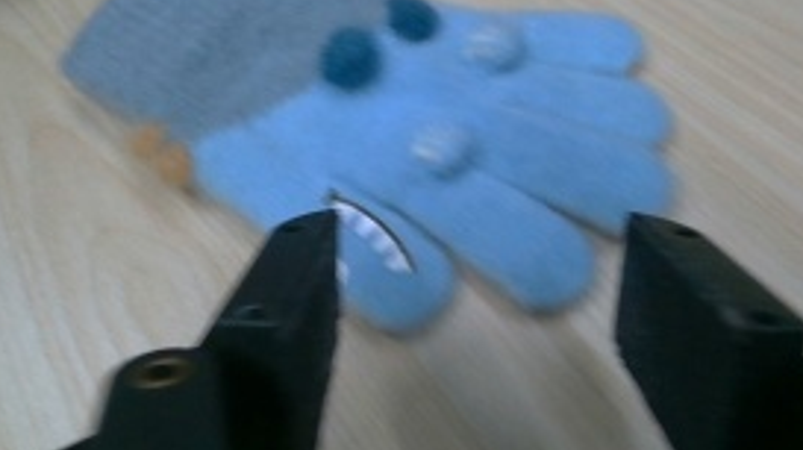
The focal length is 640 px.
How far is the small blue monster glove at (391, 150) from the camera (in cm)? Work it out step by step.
Physical size ≈ 13.2 cm
Opposite edges: (78, 83), (659, 208)
Size in pixels = √((659 - 78)² + (208 - 83)²) = 594 px
Distance from the camera = focal length × physical size / size in pixels = 640 × 13.2 / 594 = 14.2 cm
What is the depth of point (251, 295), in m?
0.074
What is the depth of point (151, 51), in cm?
14.5
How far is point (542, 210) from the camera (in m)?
0.130
